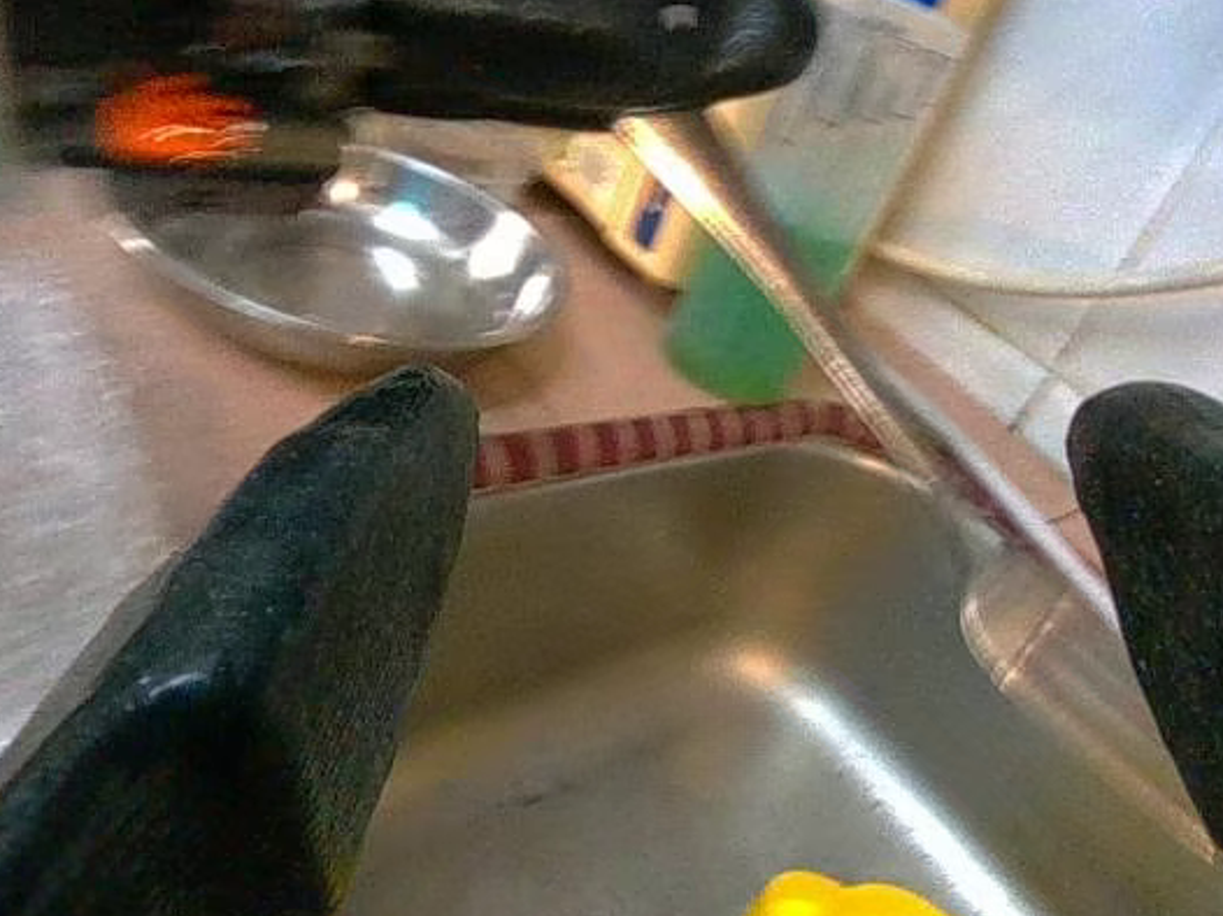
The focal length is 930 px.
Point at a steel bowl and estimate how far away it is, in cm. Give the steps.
Location: (394, 266)
Edge pixels: (166, 283), (540, 238)
Apparent size = √((540 − 166)² + (283 − 238)²) = 377 px
True size ≈ 13.8 cm
Depth = focal length × true size / apparent size = 930 × 13.8 / 377 = 34.0 cm
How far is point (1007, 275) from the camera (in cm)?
47.0
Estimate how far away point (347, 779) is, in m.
0.07
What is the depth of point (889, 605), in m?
0.42
